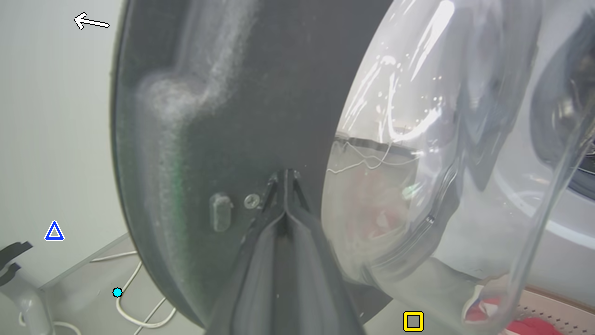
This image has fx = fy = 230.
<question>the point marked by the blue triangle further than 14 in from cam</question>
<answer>yes</answer>
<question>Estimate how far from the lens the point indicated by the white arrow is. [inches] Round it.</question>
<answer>17 in</answer>
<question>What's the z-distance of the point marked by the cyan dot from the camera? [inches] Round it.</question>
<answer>23 in</answer>
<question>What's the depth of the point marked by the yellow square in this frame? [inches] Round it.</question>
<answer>20 in</answer>
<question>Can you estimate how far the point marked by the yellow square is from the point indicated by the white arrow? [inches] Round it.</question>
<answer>38 in</answer>
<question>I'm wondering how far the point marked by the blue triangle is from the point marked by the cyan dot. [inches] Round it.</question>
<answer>9 in</answer>
